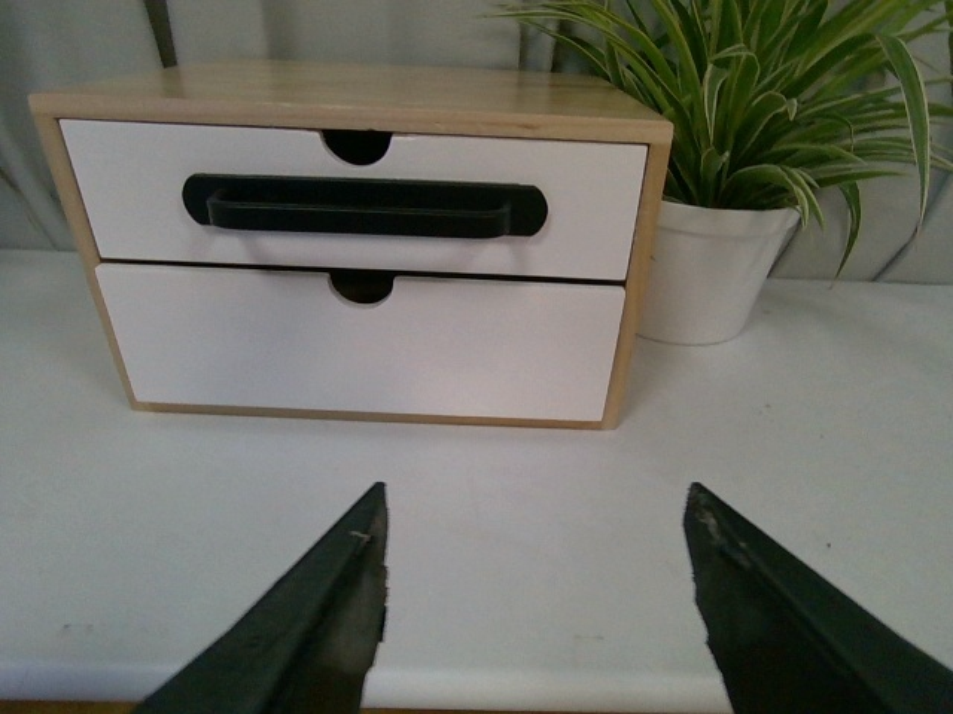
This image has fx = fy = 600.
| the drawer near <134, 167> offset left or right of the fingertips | left by 19.9cm |
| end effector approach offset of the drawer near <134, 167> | 26.0cm |
